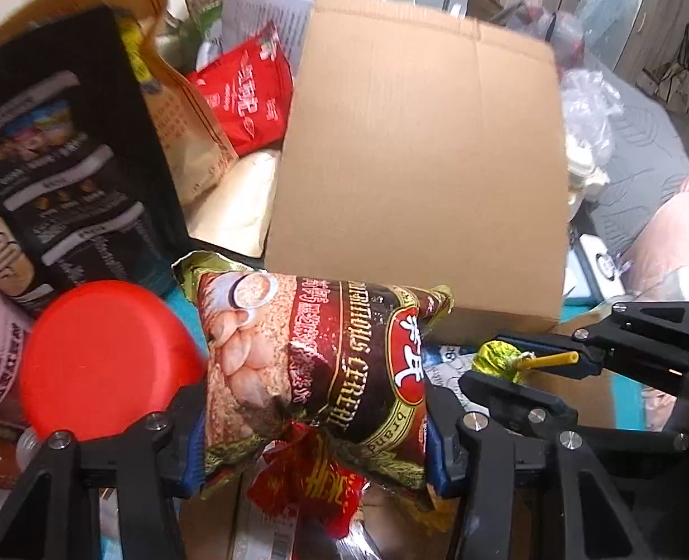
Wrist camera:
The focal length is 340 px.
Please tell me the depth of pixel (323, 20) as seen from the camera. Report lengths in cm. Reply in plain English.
22.0 cm, roughly.

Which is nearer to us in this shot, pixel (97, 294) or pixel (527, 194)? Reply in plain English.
Pixel (97, 294) is nearer.

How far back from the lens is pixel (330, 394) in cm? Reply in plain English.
I'd say 7.5 cm.

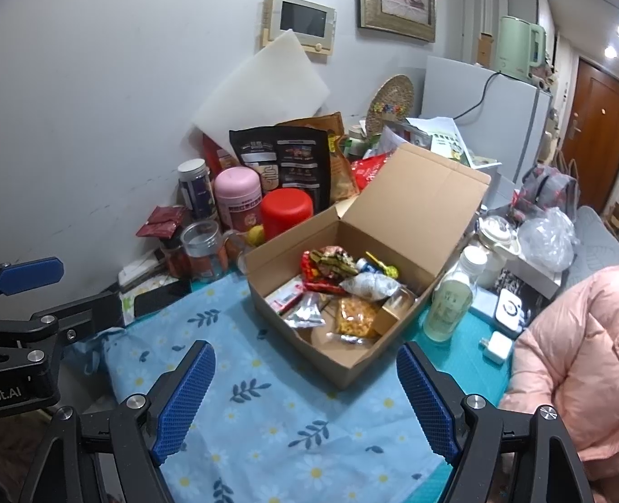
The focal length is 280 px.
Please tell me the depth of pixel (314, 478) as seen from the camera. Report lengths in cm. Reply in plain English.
29.0 cm, roughly.

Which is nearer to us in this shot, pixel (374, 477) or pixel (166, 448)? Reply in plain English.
Pixel (166, 448) is nearer.

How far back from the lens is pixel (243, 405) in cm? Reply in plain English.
I'd say 37.8 cm.

